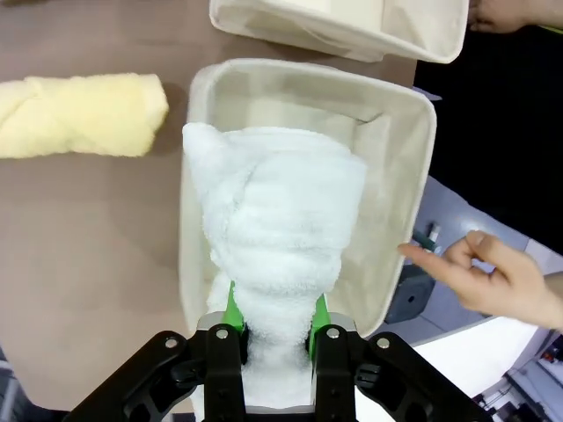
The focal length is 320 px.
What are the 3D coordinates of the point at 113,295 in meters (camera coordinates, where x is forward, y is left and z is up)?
(0.363, 0.214, -0.100)

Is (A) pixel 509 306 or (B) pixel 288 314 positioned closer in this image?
(B) pixel 288 314

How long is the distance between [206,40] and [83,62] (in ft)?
0.431

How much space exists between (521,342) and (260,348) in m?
1.552

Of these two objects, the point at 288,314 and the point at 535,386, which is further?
the point at 535,386

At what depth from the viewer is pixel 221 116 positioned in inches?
12.84

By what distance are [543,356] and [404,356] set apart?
17.356ft

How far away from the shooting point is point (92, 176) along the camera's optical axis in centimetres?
30.3

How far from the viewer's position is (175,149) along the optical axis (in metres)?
0.325

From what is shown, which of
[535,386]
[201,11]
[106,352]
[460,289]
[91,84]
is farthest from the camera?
[535,386]

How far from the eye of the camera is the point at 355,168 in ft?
0.366

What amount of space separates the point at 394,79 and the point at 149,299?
0.431 m

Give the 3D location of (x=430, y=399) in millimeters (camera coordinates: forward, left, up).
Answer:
(74, -42, -52)

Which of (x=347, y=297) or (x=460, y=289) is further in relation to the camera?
(x=347, y=297)

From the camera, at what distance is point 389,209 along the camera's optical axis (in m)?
0.356

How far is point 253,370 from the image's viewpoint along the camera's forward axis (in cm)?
12.0

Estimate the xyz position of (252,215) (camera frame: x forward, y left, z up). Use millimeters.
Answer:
(108, 10, 1)

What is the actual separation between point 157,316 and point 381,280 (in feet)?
0.959

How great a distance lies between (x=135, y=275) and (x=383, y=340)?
34.1cm

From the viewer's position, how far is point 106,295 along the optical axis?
1.180 ft

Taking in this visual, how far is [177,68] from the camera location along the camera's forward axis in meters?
0.293

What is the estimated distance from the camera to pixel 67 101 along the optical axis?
0.212 metres

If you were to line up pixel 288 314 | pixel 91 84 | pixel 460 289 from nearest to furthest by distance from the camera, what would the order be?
1. pixel 288 314
2. pixel 91 84
3. pixel 460 289
